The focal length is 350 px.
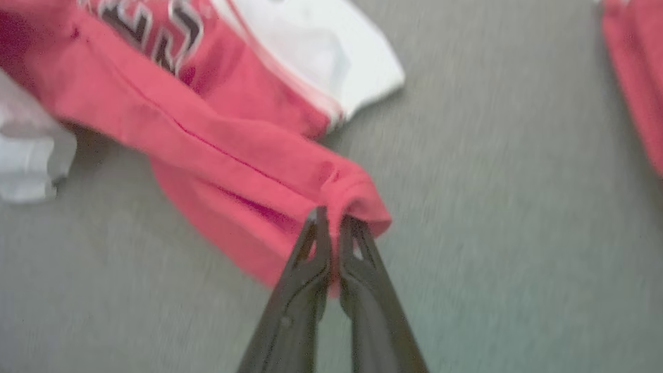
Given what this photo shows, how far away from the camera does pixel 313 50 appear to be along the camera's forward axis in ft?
0.731

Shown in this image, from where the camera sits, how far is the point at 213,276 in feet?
0.652

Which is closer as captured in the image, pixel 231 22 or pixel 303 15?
pixel 231 22

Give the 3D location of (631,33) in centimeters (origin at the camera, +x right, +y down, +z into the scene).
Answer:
(16.0, -8.2, 18.0)

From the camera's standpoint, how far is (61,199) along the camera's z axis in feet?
0.792

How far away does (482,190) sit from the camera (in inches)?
7.35

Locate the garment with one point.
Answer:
[218, 119]

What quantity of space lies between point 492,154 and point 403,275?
84 mm

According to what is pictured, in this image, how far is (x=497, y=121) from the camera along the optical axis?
20.0 cm

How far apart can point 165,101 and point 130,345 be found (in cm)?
14.3

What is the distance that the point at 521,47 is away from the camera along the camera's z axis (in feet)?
0.719

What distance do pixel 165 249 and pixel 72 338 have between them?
0.267 feet

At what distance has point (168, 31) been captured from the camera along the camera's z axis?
0.651 feet

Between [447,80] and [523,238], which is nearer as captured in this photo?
[523,238]

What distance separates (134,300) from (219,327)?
6.0 centimetres

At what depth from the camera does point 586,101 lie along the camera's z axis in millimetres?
197

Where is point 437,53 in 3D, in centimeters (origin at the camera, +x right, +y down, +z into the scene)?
(6.9, -8.6, 22.6)
